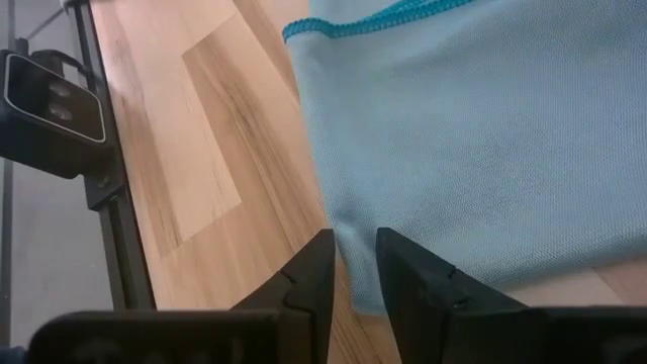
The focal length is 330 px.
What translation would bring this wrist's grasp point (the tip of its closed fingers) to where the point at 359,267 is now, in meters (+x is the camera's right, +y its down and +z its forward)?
(0.001, 0.010, 0.002)

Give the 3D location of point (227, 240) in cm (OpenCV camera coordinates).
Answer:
(-3.9, 2.3, 13.2)

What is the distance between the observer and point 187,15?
0.19 metres

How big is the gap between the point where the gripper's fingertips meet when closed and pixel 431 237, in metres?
0.02

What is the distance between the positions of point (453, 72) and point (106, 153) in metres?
0.18

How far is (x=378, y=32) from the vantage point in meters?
0.14

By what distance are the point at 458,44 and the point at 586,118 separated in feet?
0.17

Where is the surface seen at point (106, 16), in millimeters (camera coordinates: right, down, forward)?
(-151, -115, 224)

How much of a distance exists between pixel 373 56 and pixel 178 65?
111 millimetres

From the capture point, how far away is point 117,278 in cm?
14.8

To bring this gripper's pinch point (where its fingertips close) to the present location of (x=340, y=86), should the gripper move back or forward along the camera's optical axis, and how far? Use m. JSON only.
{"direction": "forward", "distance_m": 0.030}

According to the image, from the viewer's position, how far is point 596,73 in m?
0.11

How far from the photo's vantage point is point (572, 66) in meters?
0.11

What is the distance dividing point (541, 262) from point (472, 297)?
49 mm

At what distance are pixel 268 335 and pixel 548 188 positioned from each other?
0.332 feet

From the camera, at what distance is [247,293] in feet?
0.40

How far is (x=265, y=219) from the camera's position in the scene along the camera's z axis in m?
0.13

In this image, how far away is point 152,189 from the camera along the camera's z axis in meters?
0.15

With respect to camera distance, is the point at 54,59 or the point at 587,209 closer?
the point at 587,209

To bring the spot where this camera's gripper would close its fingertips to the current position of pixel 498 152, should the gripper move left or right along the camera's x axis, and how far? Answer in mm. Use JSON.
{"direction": "right", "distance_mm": 48}

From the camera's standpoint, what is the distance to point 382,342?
10.2 cm

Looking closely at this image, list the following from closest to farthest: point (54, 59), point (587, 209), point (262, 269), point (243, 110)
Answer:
1. point (587, 209)
2. point (262, 269)
3. point (243, 110)
4. point (54, 59)

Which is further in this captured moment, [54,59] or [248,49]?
[54,59]

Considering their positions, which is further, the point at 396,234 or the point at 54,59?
the point at 54,59

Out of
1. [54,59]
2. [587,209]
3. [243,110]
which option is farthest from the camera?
[54,59]

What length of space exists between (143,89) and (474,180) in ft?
0.58

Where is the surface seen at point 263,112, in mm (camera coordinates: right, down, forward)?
(-29, -32, 150)
